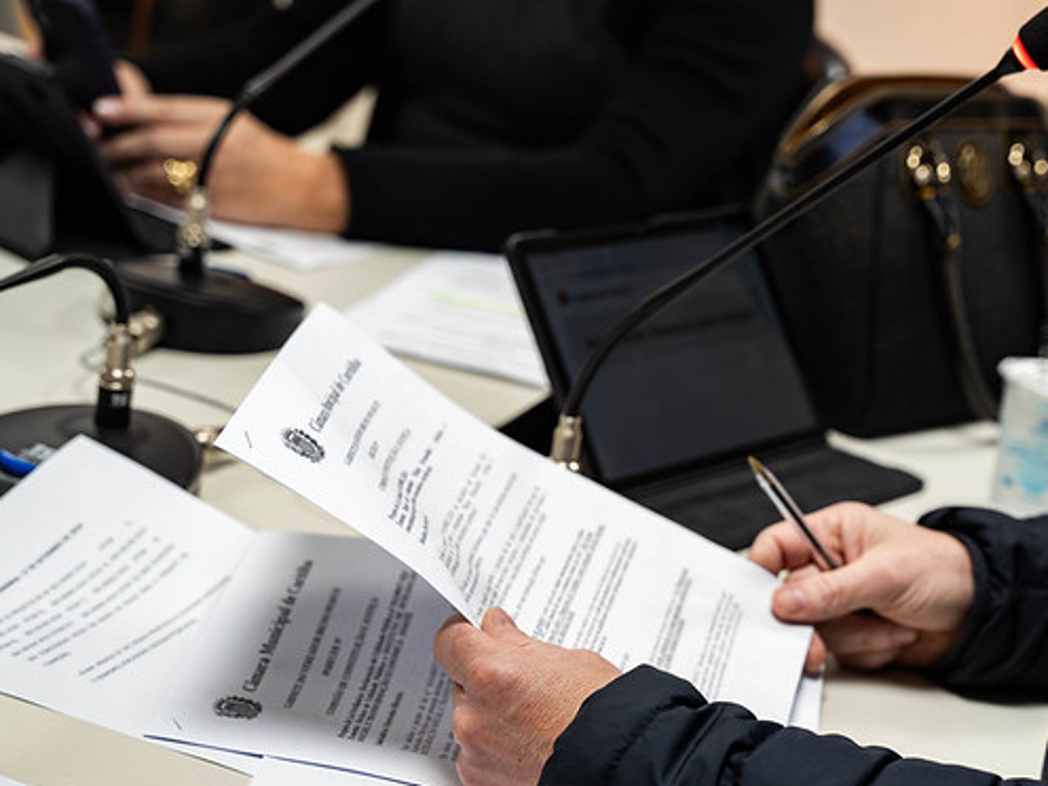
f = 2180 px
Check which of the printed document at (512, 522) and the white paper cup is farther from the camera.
the white paper cup

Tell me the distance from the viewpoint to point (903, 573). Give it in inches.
39.7 inches

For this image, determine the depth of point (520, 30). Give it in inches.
61.0 inches

